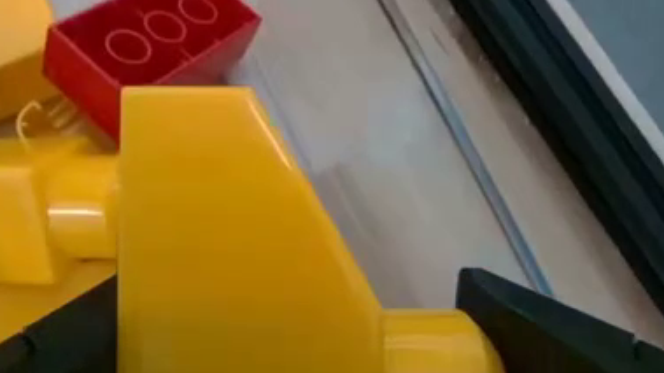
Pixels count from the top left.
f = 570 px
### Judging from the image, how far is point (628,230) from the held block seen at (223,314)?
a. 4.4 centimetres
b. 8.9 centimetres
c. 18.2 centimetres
c

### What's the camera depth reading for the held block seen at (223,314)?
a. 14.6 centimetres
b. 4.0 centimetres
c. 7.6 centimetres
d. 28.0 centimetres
c

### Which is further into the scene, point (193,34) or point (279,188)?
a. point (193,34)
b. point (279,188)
a

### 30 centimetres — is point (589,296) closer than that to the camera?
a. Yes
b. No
a

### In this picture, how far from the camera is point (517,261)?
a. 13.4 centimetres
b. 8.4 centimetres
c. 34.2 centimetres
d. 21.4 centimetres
d

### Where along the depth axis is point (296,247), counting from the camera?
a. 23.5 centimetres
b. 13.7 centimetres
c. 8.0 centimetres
c

